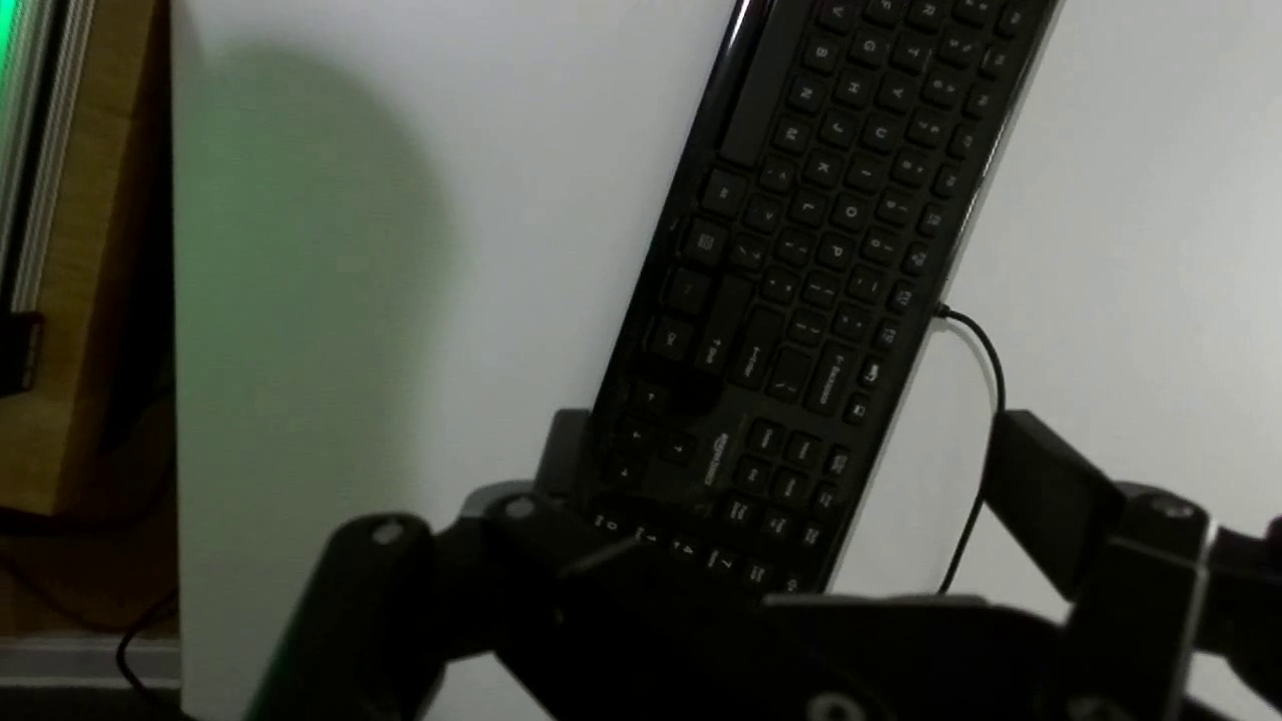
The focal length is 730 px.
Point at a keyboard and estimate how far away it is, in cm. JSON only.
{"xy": [856, 108], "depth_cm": 32.1}
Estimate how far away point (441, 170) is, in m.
0.335
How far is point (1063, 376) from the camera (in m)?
0.363
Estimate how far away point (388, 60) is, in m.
0.326
